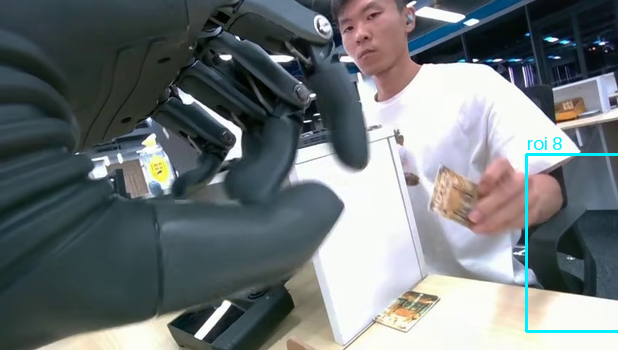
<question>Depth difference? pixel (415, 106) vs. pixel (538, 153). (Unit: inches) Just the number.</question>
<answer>5.0</answer>
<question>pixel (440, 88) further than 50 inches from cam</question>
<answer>No</answer>
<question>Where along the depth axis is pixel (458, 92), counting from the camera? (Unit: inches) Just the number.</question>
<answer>25.3</answer>
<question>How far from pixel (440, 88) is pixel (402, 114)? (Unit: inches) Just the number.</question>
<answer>3.7</answer>
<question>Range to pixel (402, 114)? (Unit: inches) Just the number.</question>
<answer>27.9</answer>
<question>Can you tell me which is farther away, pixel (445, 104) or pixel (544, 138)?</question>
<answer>pixel (445, 104)</answer>
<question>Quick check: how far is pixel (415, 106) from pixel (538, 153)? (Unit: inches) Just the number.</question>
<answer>9.8</answer>
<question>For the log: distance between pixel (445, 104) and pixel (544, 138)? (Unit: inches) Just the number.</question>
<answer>7.3</answer>
